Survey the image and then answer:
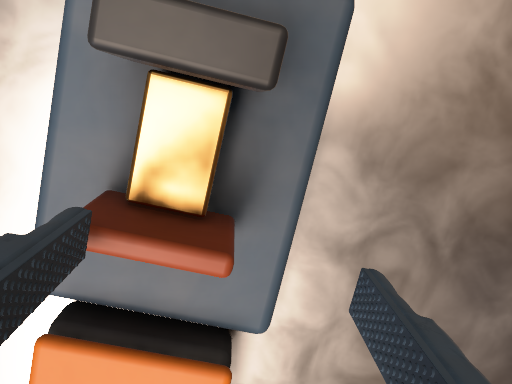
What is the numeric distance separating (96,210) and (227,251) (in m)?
0.08

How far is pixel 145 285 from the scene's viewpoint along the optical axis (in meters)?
0.30

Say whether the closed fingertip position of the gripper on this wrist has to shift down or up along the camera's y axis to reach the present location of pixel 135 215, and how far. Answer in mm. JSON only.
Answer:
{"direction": "up", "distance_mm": 20}

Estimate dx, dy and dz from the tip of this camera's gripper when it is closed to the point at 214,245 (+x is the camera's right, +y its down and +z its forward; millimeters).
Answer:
(-8, -5, 24)

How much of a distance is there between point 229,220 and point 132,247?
0.263ft

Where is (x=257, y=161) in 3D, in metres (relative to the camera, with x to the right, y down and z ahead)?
(0.001, -0.021, 0.289)

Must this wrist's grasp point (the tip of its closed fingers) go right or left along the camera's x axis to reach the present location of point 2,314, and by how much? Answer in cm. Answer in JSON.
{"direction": "left", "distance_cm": 5.9}

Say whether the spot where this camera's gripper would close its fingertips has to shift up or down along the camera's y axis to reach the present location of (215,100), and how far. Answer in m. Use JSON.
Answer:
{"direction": "up", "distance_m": 0.086}

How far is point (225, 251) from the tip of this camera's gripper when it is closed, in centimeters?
1.9

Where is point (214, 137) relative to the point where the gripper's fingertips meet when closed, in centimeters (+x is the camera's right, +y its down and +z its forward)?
(-1.0, -6.6, 4.8)

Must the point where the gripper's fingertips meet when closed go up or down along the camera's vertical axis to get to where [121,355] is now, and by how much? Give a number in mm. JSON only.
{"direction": "down", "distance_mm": 73}

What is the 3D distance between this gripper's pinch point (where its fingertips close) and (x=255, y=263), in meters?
0.10

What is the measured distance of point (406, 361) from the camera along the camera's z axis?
0.15 metres

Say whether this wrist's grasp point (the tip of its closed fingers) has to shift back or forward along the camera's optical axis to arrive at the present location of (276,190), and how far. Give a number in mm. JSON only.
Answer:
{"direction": "forward", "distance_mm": 89}

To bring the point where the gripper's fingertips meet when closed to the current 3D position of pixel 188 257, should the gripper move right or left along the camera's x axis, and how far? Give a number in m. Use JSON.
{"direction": "left", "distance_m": 0.020}

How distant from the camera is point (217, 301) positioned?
0.31m

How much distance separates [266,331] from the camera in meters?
0.35

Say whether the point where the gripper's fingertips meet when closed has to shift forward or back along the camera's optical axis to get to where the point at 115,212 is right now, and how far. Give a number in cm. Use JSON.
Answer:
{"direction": "forward", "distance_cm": 3.8}

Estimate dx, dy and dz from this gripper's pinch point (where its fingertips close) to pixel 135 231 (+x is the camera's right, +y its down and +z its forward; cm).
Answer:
(-4.8, -1.3, 1.7)

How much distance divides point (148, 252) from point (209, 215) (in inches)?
2.78
